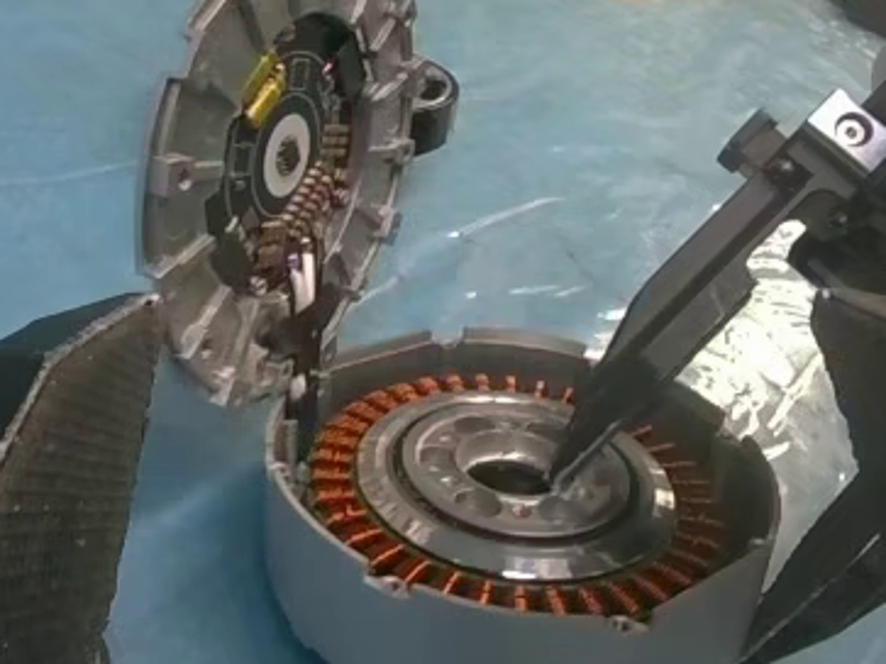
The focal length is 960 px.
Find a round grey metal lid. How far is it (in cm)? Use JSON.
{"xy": [277, 152], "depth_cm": 17.2}
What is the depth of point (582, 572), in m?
0.161
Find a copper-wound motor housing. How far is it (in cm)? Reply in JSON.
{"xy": [494, 604], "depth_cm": 15.1}
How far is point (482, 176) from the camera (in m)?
0.338
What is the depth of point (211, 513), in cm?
18.7
